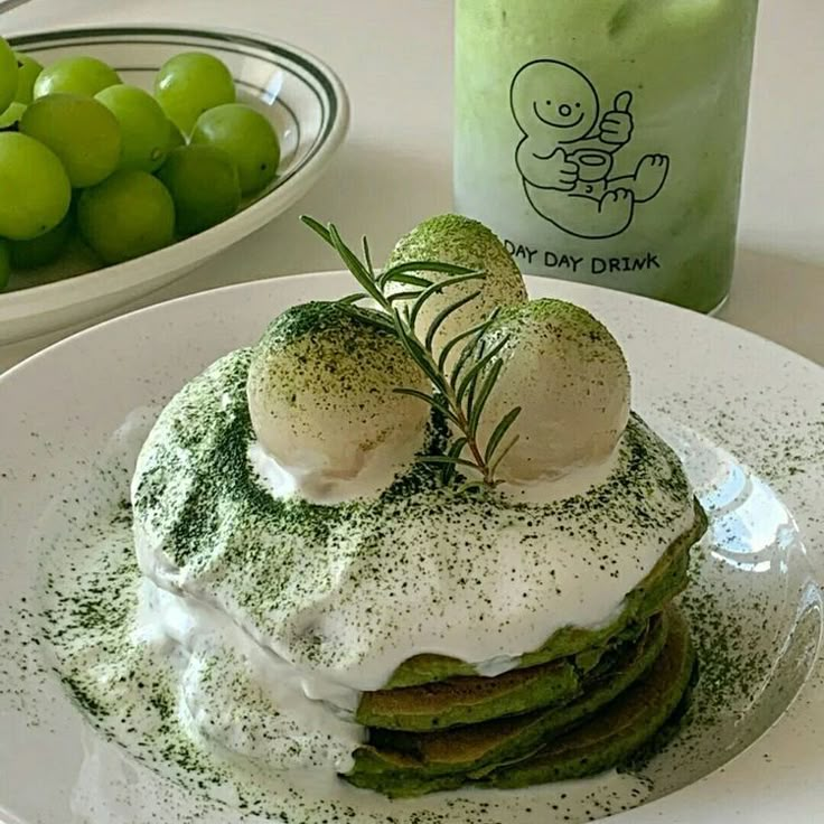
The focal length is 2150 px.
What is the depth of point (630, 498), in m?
0.406
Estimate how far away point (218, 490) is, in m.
0.417
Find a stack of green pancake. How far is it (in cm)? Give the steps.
Position in the image: (536, 702)
Edges: (345, 776), (687, 642)
Apparent size = √((687 - 345)² + (776 - 642)²) = 367 px
Real size ≈ 6.8 cm
Depth = focal length × real size / apparent size = 2150 × 6.8 / 367 = 39.8 cm
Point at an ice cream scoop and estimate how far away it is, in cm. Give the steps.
Position in the image: (334, 399)
Edges: (289, 309), (383, 484)
Apparent size = √((383 - 289)² + (484 - 309)²) = 199 px
Real size ≈ 3.7 cm
Depth = focal length × real size / apparent size = 2150 × 3.7 / 199 = 40.0 cm
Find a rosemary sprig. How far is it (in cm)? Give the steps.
Position in the image: (462, 374)
Edges: (303, 215), (501, 481)
Apparent size = √((501 - 303)² + (481 - 215)²) = 332 px
Real size ≈ 6.2 cm
Depth = focal length × real size / apparent size = 2150 × 6.2 / 332 = 40.2 cm
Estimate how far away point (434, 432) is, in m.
0.416
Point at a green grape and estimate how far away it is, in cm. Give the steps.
Position in the image: (76, 136)
Edges: (36, 100), (114, 169)
Apparent size = √((114 - 36)² + (169 - 100)²) = 104 px
Real size ≈ 2.6 cm
Depth = focal length × real size / apparent size = 2150 × 2.6 / 104 = 53.8 cm
